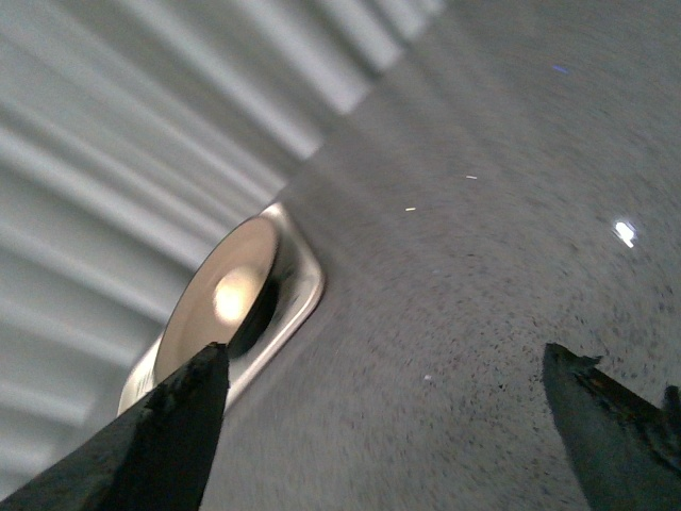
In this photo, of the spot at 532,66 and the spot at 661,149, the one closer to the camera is the spot at 661,149.
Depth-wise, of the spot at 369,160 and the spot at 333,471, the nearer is the spot at 333,471.
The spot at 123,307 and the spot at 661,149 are 713 millimetres apart.
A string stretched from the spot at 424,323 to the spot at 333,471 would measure 119 millimetres.
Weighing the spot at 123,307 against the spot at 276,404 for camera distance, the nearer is the spot at 276,404.
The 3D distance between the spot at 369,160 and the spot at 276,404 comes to 324 millimetres.
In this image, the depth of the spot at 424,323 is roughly 309 millimetres.
